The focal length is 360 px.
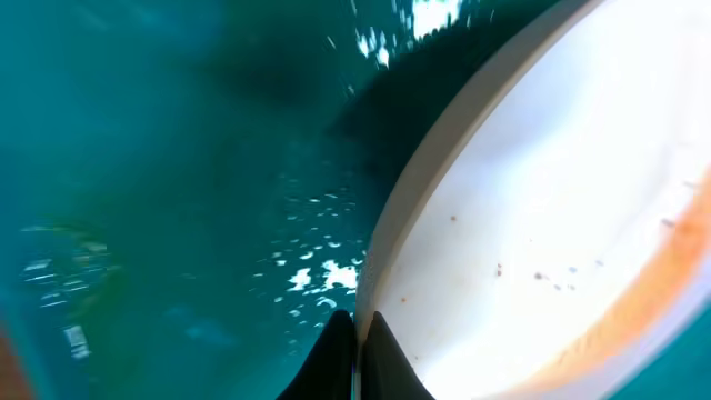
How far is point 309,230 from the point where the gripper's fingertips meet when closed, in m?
0.061

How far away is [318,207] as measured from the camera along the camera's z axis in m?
0.146

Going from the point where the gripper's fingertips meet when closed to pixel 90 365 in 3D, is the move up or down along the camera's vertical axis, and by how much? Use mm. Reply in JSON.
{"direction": "down", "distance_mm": 43}

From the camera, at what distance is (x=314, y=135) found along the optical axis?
5.30 inches

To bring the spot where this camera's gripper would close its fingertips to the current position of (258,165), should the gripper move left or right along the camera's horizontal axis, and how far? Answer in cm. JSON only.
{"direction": "left", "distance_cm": 3.7}

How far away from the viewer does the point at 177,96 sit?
0.411ft

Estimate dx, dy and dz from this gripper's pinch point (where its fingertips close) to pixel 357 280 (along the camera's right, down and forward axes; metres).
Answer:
(0.001, 0.002, 0.065)

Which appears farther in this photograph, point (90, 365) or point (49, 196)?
point (90, 365)

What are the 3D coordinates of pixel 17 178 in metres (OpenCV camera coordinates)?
(-0.125, -0.008, 0.131)

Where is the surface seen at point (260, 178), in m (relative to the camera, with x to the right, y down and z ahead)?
(-0.037, -0.009, 0.139)

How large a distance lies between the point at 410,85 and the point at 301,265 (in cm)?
8.5

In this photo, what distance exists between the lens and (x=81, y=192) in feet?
0.444

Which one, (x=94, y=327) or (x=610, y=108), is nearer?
(x=610, y=108)

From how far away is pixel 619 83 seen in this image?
122mm

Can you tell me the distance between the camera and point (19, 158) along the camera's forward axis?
12.9 centimetres

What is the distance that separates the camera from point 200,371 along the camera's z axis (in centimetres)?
17.3

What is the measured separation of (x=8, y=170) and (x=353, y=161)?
0.126 metres

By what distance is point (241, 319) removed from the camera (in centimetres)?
16.3

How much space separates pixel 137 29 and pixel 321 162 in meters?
0.075

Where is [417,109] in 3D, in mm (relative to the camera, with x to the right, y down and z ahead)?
(22, -34, 134)

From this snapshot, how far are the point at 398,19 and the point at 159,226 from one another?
0.119 m

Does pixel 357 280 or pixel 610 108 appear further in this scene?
pixel 357 280

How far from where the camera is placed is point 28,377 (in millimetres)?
154

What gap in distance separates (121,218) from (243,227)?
0.047 m

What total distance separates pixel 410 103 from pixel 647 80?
0.269ft
